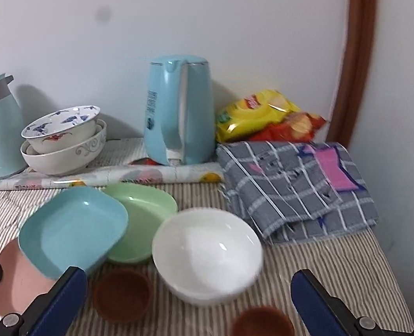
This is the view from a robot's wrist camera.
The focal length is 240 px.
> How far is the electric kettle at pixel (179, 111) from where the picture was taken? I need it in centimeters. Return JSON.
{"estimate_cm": 35.6}
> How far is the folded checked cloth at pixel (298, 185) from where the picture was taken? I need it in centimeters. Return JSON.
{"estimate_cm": 38.5}
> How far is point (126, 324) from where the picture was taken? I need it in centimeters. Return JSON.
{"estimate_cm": 22.1}
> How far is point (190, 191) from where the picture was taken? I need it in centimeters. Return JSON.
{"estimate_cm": 42.1}
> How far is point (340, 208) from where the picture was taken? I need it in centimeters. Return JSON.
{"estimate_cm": 36.4}
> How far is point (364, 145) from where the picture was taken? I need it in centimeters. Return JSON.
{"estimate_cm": 53.4}
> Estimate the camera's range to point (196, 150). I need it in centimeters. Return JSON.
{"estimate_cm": 45.3}
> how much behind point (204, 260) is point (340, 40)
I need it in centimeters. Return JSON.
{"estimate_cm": 20.6}
